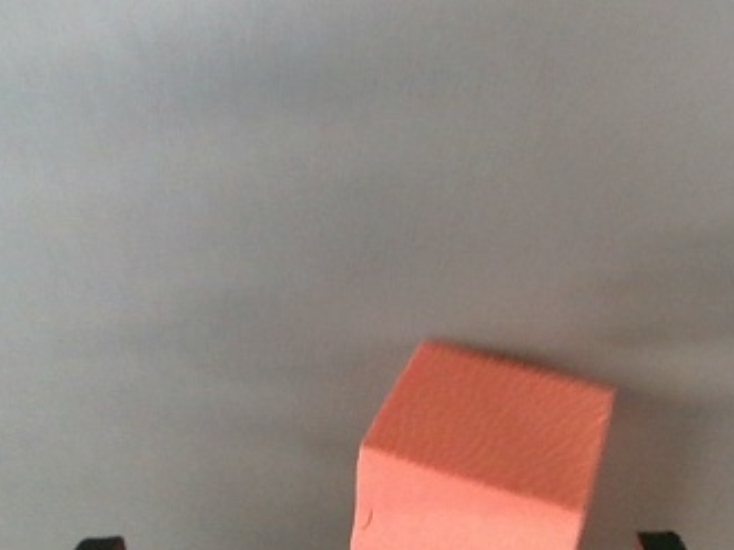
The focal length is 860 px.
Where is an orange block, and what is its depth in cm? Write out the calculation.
Position in the image: (482, 453)
Endpoints: (357, 489), (577, 542)
Size in the image = sqrt((577 - 357)^2 + (542 - 489)^2) = 226 px
Actual size: about 5.2 cm
Depth = focal length * actual size / size in the image = 860 * 5.2 / 226 = 19.8 cm
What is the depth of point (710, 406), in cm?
24.1
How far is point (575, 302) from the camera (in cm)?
24.0
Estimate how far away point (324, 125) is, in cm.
23.7
